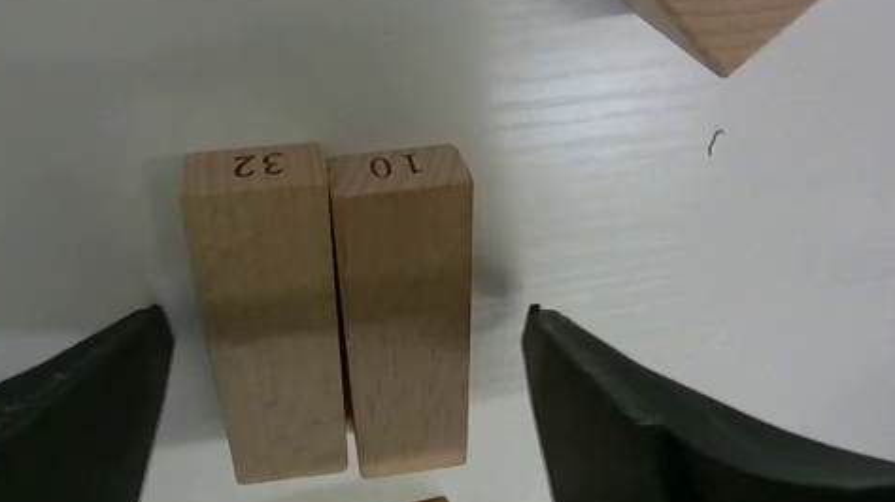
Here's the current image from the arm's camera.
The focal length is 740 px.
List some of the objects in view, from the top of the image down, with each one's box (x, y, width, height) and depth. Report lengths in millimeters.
rectangular wooden block: [181, 143, 166, 340], 125 mm
rectangular wooden block: [330, 145, 144, 332], 128 mm

